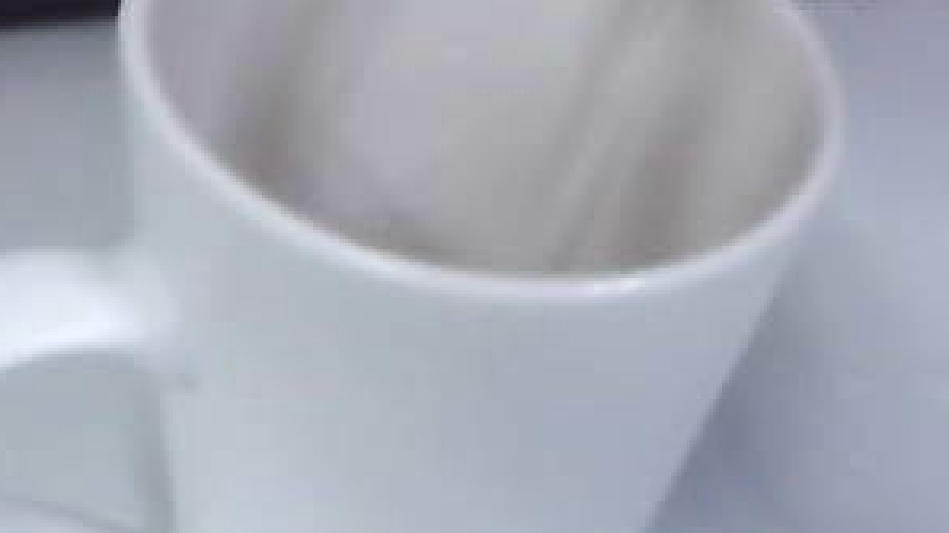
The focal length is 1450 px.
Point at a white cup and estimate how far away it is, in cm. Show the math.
Position in the image: (423, 451)
Endpoints: (128, 135), (687, 444)
Apparent size = √((687 - 128)² + (444 - 135)²) = 639 px
Physical size ≈ 7.9 cm
Distance = focal length · physical size / apparent size = 1450 · 7.9 / 639 = 17.9 cm
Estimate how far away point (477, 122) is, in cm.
22.1
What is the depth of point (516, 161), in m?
0.22
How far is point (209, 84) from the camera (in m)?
0.19
